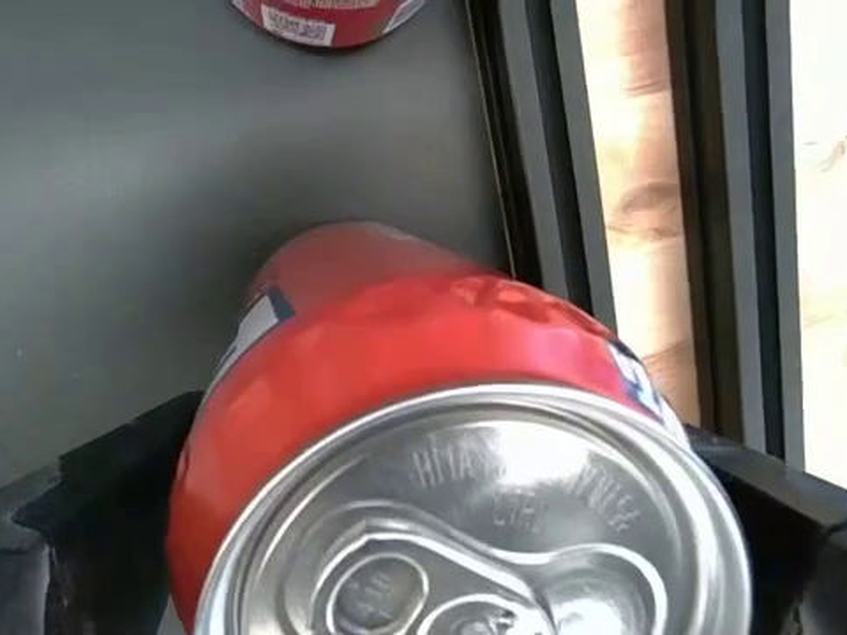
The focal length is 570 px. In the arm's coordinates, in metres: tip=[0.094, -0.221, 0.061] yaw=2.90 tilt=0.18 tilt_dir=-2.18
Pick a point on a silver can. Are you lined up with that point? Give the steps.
Silver can: at (500, 512)
Spot straight below the gripper: (400, 417)
Offset right in the picture: about 0.003 m
Offset up in the picture: about 0.007 m (measured in the arm's xy plane; from this camera angle, the point appears below the landing spot)
Picture right, in the arm's axes = (cos(yaw), sin(yaw)) = (cos(2.90), sin(2.90)) = (-0.971, 0.239)
Picture up, in the arm's axes = (-sin(yaw), cos(yaw)) = (-0.239, -0.971)
Move = offset right * picture right + offset up * picture up = 0.003 * (-0.971, 0.239) + 0.007 * (-0.239, -0.971) = (-0.005, -0.006) m
Goal = tip + move = (0.094, -0.221) + (-0.005, -0.006) = (0.089, -0.227) m
Length of the move = sqrt((-0.005)^2 + (-0.006)^2) = 0.008 m
Lined up (within 0.02 m)? 0.008 < 0.02, so yes
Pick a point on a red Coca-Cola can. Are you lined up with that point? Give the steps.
Red Coca-Cola can: at (355, 27)
Spot straight below the gripper: (400, 417)
Offset right in the picture: about -0.006 m
Offset up in the picture: about 0.081 m
Picture right, in the arm's axes = (cos(yaw), sin(yaw)) = (cos(2.90), sin(2.90)) = (-0.971, 0.239)
Picture up, in the arm's axes = (-sin(yaw), cos(yaw)) = (-0.239, -0.971)
Move = offset right * picture right + offset up * picture up = -0.006 * (-0.971, 0.239) + 0.081 * (-0.239, -0.971) = (-0.014, -0.080) m
Goal = tip + move = (0.094, -0.221) + (-0.014, -0.080) = (0.080, -0.301) m
Length of the move = sqrt((-0.014)^2 + (-0.080)^2) = 0.081 m
Lined up (within 0.02 m)? 0.081 >= 0.02, so no
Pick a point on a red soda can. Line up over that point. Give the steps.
Red soda can: at (445, 482)
Spot straight below the gripper: (400, 417)
Offset right in the picture: about -0.004 m
Offset up in the picture: about 0.010 m (measured in the arm's xy plane; from this camera angle, the point appears below the landing spot)
Picture right, in the arm's axes = (cos(yaw), sin(yaw)) = (cos(2.90), sin(2.90)) = (-0.971, 0.239)
Picture up, in the arm's axes = (-sin(yaw), cos(yaw)) = (-0.239, -0.971)
Move = offset right * picture right + offset up * picture up = -0.004 * (-0.971, 0.239) + 0.010 * (-0.239, -0.971) = (0.001, -0.011) m
Goal = tip + move = (0.094, -0.221) + (0.001, -0.011) = (0.095, -0.232) m
Length of the move = sqrt(0.001^2 + (-0.011)^2) = 0.011 m
Lined up before moving (within 0.02 m)? 0.011 < 0.02, so yes
